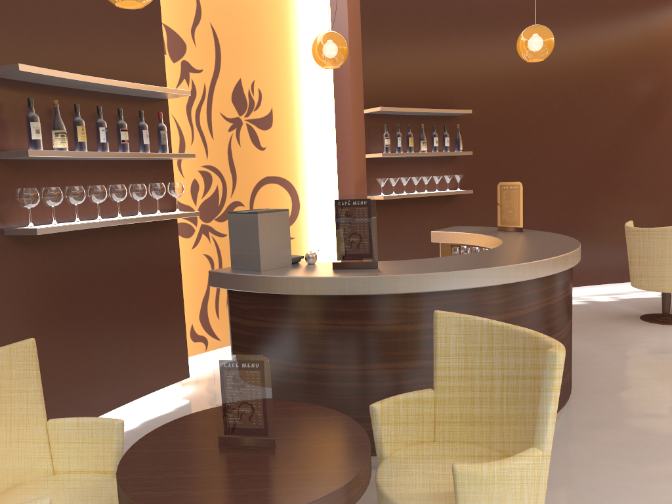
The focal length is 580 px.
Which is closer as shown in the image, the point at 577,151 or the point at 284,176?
the point at 284,176

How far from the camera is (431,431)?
8.28 ft

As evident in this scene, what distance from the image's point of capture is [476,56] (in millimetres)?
6588

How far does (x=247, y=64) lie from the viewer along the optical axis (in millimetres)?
5740

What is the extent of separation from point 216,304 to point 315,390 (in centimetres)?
267

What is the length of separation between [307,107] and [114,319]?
10.9ft

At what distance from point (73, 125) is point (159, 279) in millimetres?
1273

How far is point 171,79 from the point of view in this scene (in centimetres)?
518

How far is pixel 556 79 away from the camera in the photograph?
700 cm

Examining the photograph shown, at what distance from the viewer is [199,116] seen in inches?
213

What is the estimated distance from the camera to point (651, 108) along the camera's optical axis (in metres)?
7.30

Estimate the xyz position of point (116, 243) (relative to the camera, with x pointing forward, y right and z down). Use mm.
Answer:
(3984, -1503, -56)

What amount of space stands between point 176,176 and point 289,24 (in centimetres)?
211

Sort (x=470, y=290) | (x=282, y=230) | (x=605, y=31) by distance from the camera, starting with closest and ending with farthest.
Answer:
(x=470, y=290)
(x=282, y=230)
(x=605, y=31)

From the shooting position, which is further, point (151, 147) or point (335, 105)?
point (335, 105)

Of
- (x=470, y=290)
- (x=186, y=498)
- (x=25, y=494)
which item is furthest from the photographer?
(x=470, y=290)

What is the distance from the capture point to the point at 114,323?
398 centimetres

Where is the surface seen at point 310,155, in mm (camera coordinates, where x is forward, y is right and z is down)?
(6399, -285, -1057)

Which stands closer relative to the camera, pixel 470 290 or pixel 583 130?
pixel 470 290

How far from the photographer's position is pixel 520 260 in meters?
3.29

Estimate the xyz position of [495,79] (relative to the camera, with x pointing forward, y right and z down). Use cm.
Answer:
(672, 184, -199)

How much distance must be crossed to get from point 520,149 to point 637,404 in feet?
12.3

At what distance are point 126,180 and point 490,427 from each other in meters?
2.92
